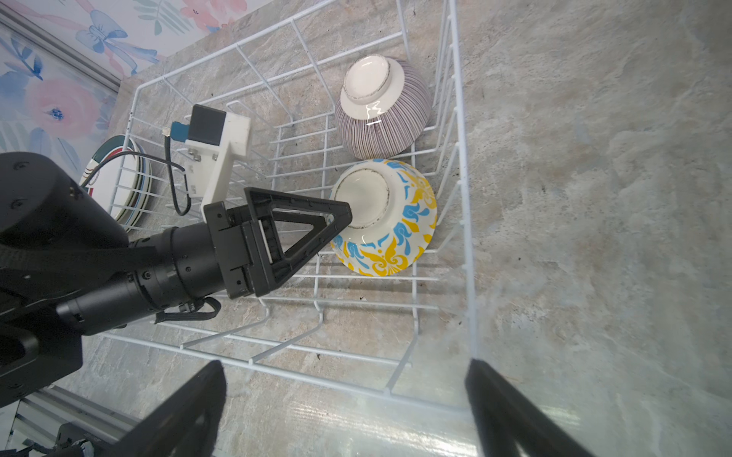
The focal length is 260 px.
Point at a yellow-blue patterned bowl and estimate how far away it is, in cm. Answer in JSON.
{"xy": [387, 192], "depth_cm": 21.8}
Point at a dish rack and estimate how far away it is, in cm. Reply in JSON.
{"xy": [301, 172], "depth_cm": 36.9}
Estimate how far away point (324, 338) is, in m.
0.302
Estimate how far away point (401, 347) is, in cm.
26.6
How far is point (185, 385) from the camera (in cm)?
8.0
